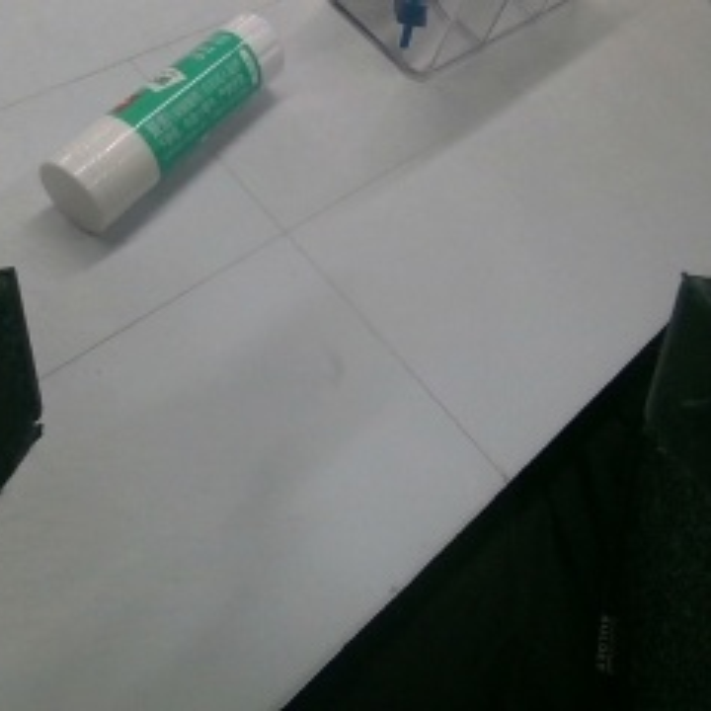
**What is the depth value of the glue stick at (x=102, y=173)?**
Approx. 18.7 centimeters.

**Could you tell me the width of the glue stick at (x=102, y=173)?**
Approx. 2.2 centimeters.

